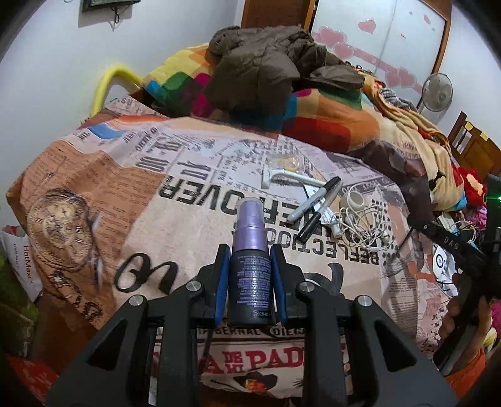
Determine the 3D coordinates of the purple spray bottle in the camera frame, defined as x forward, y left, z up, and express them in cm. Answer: (10.6, 0.0, -2.8)
